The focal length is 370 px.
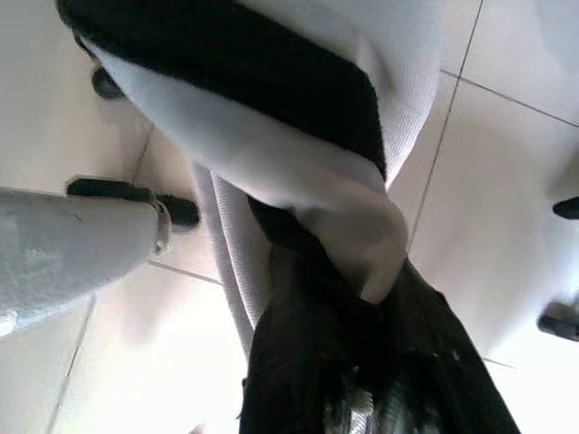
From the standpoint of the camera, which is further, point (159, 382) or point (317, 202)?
point (159, 382)

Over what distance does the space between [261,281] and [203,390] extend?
2.363 feet

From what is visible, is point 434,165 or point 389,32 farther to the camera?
point 434,165

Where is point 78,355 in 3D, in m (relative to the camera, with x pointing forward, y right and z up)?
(0.672, -0.389, -0.268)

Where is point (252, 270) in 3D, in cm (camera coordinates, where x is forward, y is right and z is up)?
(8.8, -0.8, -1.4)

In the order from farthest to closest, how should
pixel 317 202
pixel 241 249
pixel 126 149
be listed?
pixel 126 149 > pixel 241 249 > pixel 317 202

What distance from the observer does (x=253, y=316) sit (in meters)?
0.091

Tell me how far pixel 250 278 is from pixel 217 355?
2.230 ft

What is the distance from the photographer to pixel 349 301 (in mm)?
61

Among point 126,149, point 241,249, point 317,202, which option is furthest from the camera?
point 126,149

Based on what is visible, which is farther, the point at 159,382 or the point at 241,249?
the point at 159,382

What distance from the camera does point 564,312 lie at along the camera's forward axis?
80.5 centimetres

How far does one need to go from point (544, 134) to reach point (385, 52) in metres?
0.922

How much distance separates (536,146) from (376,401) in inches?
36.86

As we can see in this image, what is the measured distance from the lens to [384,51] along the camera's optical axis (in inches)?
3.19

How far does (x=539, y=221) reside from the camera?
31.83 inches

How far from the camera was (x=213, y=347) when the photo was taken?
700 mm

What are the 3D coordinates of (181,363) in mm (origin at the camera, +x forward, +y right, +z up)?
(696, -204, -291)

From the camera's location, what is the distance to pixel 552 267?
806mm

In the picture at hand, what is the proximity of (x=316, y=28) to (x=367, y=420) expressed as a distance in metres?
0.073

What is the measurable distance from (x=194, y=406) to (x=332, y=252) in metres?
0.768

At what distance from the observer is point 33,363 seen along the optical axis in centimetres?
66.5

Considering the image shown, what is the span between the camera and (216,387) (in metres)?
0.709
